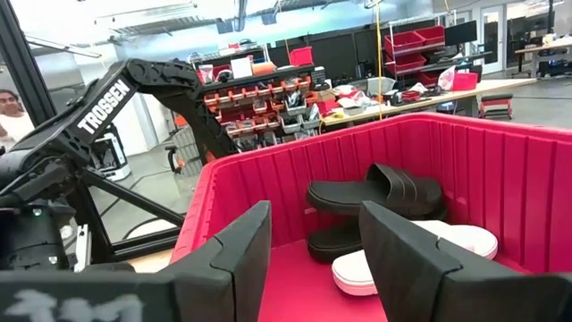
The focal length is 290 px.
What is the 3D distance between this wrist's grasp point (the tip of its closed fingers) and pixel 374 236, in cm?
2.6

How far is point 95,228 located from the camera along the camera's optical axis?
62.3 centimetres

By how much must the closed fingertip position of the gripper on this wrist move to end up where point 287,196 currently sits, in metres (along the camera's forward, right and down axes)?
(0.426, -0.011, 0.045)

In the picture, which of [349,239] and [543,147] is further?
[349,239]

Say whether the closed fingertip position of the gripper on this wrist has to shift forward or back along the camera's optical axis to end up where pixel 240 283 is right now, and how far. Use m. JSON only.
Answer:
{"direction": "back", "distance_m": 0.047}

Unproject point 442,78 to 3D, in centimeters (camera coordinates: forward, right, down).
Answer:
(261.8, 141.9, -76.4)

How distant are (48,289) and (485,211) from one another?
51.2 cm

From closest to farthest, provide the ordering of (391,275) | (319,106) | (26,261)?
(391,275), (26,261), (319,106)

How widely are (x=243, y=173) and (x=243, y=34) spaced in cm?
497.4

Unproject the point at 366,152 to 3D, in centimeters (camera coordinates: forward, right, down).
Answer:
(55.0, 15.1, -1.8)

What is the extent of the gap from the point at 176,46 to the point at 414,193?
17.492ft

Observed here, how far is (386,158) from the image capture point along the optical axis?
0.559 metres

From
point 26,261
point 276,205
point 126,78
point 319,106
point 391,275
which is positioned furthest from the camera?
point 319,106

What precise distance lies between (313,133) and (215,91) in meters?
0.787

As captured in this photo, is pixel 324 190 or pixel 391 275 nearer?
pixel 391 275

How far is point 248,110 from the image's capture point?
2205mm

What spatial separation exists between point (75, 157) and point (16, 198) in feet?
0.243

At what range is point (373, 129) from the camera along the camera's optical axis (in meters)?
0.544

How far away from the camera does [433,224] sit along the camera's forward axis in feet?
1.472

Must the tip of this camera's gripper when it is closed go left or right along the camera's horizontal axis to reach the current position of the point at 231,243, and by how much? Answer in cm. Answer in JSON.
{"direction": "left", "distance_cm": 2.4}

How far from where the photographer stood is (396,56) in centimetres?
400.7

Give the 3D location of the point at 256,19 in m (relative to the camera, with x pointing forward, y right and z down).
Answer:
(4.884, -0.522, -2.424)

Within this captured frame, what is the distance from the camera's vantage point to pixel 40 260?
0.962 ft

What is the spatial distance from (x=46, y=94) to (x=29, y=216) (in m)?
0.358

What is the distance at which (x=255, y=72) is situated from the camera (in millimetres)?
2131

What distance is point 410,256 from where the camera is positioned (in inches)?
2.72

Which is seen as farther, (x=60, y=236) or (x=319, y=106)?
(x=319, y=106)
